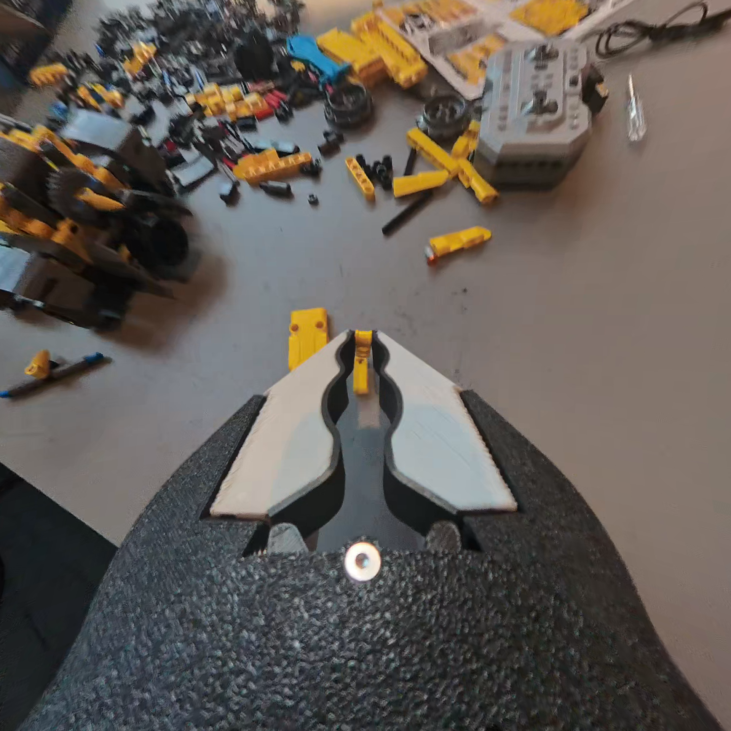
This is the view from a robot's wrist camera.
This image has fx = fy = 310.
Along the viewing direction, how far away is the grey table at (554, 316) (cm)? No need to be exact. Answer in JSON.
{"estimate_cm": 18}
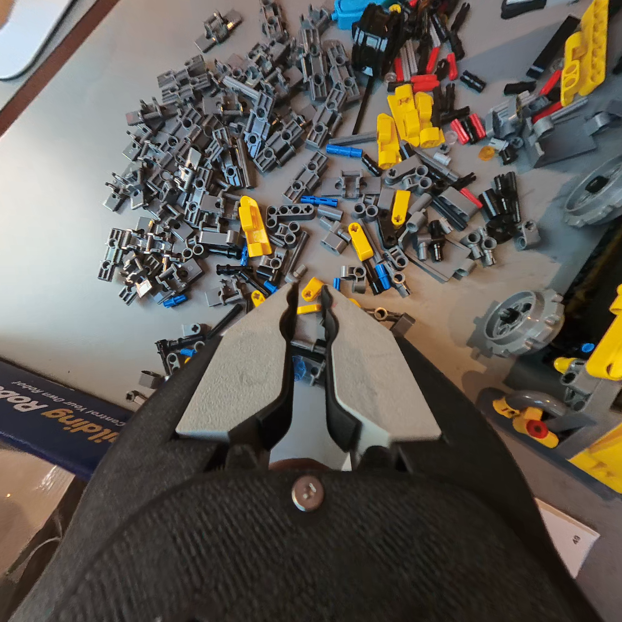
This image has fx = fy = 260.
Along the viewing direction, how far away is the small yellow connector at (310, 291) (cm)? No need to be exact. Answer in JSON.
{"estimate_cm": 17}
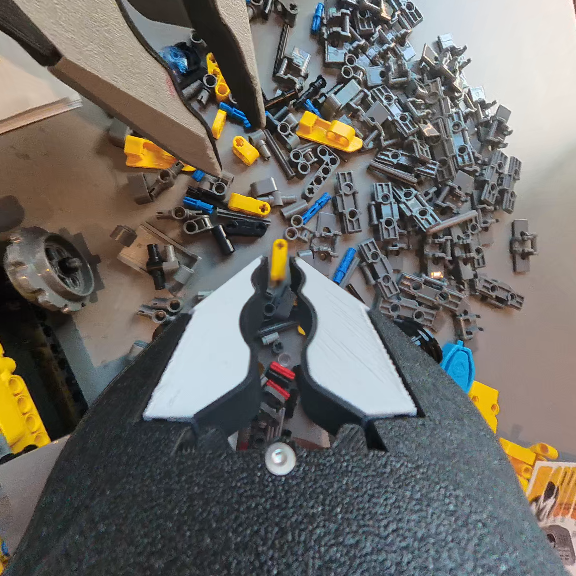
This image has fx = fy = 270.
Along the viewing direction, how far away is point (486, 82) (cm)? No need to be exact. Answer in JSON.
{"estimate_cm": 19}
